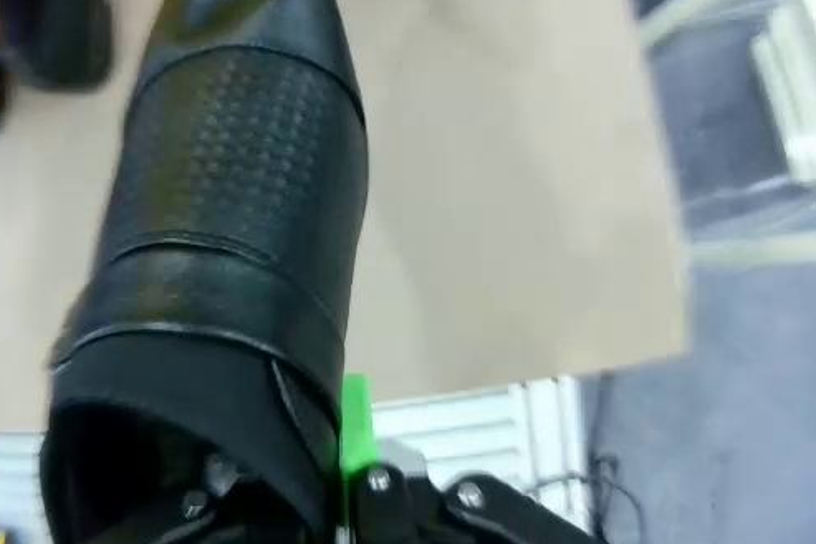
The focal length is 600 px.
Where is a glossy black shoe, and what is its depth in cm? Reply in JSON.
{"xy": [199, 351], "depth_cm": 10.3}
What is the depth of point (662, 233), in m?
0.360
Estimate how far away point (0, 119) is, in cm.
49.0
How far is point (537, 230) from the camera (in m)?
0.383
